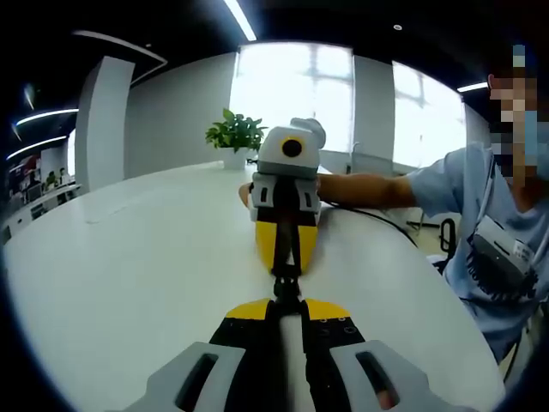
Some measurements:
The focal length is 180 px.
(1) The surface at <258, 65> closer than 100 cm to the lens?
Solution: no
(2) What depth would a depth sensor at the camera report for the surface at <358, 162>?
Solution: Depth: 149 cm.
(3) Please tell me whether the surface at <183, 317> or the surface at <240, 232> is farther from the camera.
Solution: The surface at <240, 232>, it's more distant.
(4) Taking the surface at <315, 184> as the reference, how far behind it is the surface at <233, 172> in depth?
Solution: It's 63 cm deeper.
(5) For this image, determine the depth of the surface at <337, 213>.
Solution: The surface at <337, 213> sits about 34 cm away.
